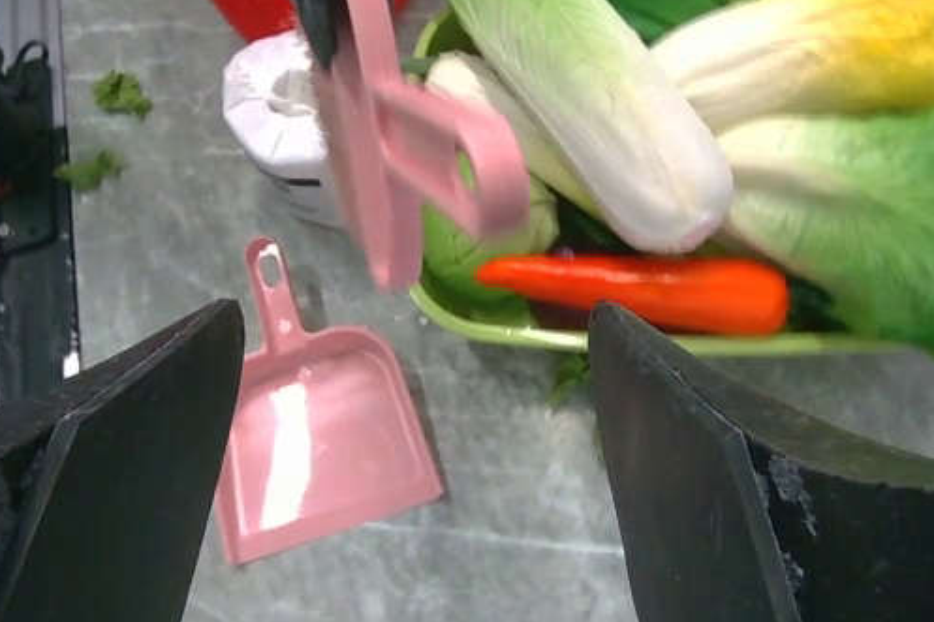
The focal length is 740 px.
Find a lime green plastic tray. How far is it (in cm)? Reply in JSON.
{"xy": [444, 36], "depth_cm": 54.7}
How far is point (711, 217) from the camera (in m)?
0.385
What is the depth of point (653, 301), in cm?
41.4
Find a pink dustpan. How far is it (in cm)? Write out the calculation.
Location: (326, 455)
Edge pixels: (246, 256), (337, 531)
Size in pixels = sqrt((337 - 246)^2 + (531 - 256)^2) = 290 px
Physical size ≈ 19.6 cm
Depth = focal length * physical size / size in pixels = 740 * 19.6 / 290 = 50.0 cm
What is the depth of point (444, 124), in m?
0.136
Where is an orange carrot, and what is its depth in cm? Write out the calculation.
Location: (707, 295)
Edge pixels: (479, 283), (789, 300)
Size in pixels = sqrt((789 - 479)^2 + (300 - 283)^2) = 310 px
Physical size ≈ 17.2 cm
Depth = focal length * physical size / size in pixels = 740 * 17.2 / 310 = 41.1 cm
